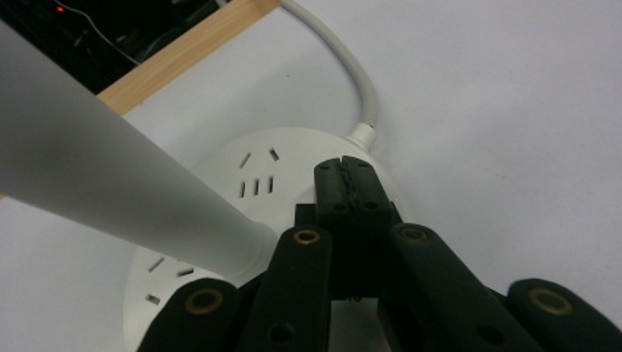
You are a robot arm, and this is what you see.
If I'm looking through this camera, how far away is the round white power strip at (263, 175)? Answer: 13.0cm
